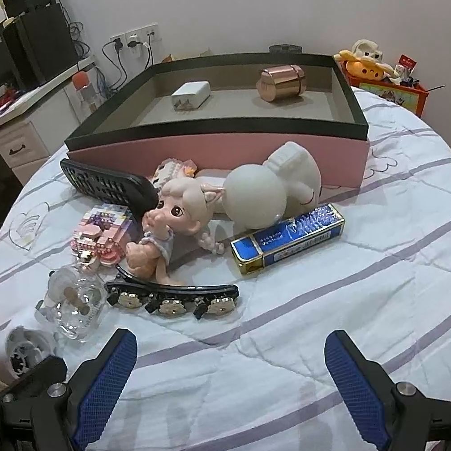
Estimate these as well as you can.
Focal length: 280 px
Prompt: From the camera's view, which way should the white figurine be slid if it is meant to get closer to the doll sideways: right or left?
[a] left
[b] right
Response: a

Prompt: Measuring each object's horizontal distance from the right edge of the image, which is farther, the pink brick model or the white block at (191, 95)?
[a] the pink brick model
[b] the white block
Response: a

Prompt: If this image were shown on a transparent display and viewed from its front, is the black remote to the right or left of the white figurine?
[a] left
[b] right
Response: a

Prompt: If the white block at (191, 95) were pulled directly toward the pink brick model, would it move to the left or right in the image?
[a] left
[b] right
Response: a

